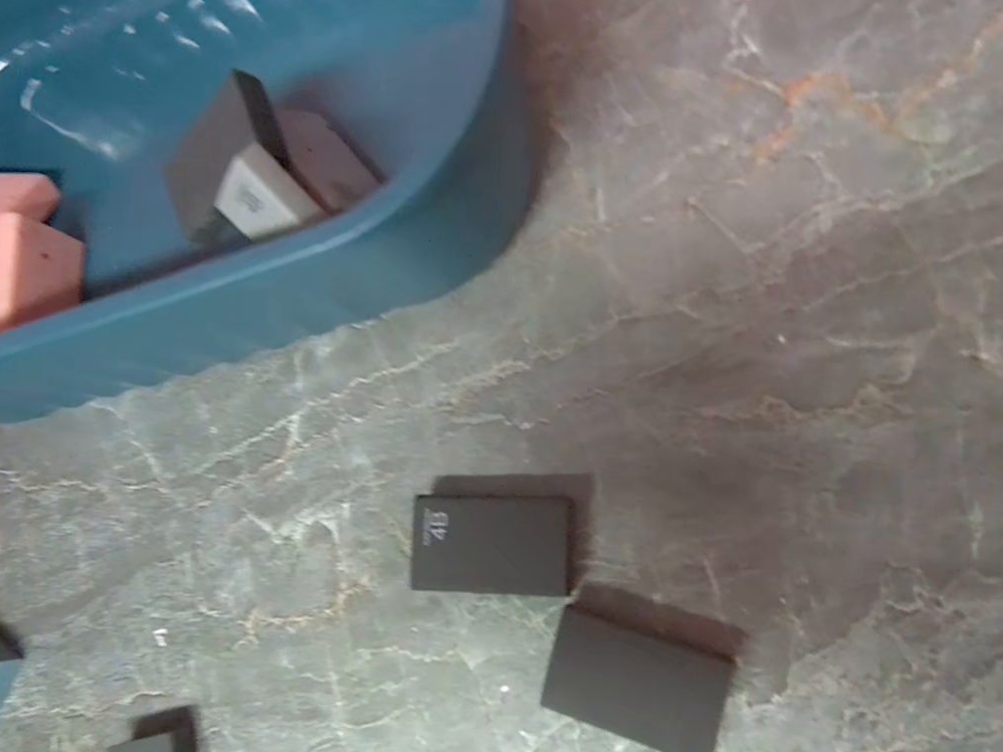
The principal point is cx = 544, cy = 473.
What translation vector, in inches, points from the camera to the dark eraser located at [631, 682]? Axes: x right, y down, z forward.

(0.9, 2.0, 6.6)

